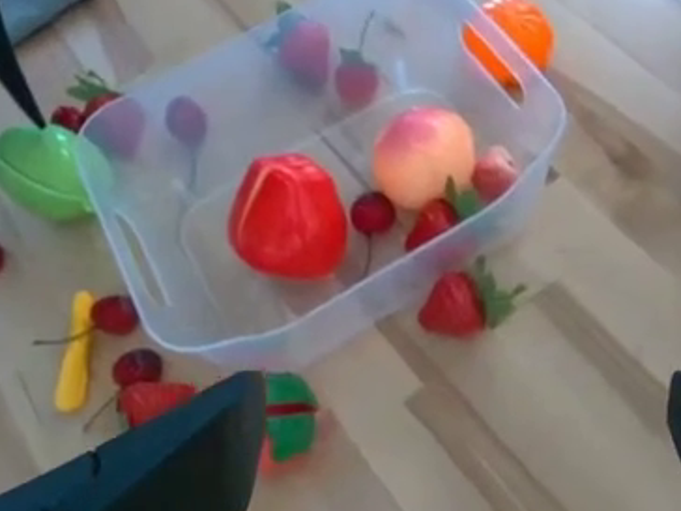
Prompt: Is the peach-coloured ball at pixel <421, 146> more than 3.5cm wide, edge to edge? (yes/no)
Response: yes

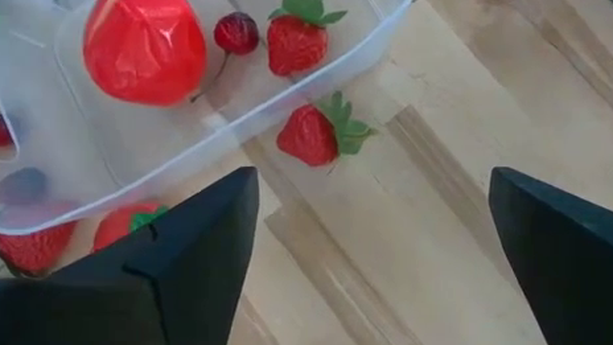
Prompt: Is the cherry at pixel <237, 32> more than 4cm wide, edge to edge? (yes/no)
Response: no

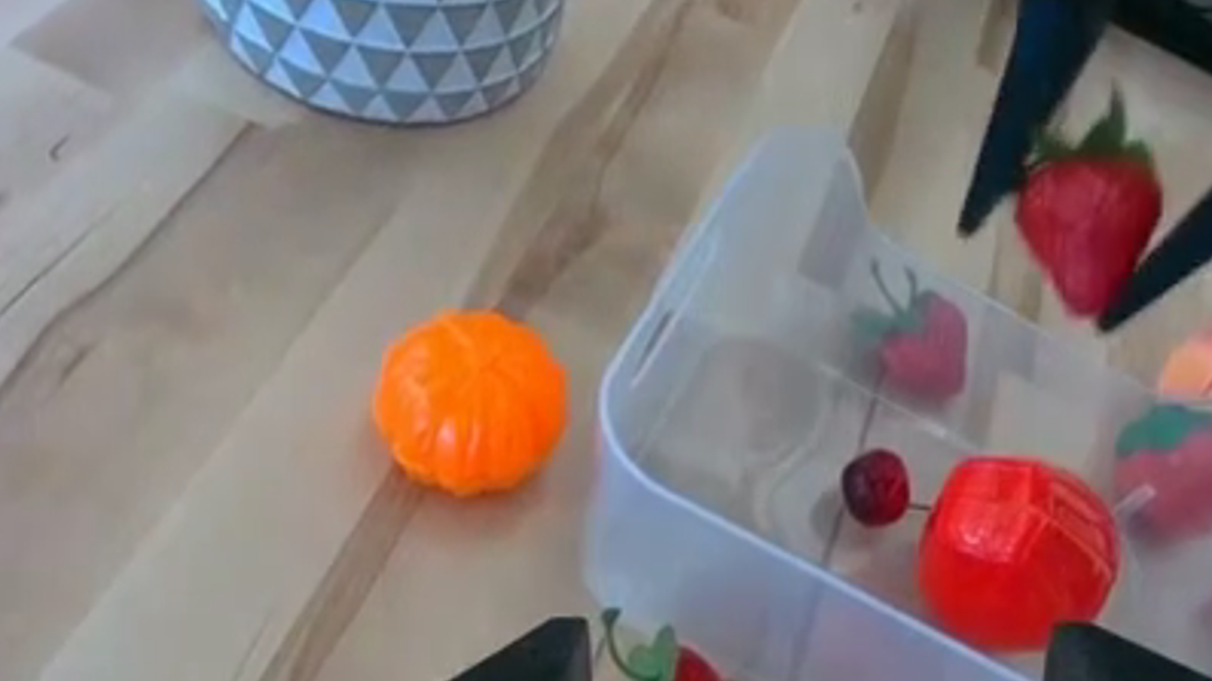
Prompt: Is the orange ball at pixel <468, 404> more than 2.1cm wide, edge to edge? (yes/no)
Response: yes

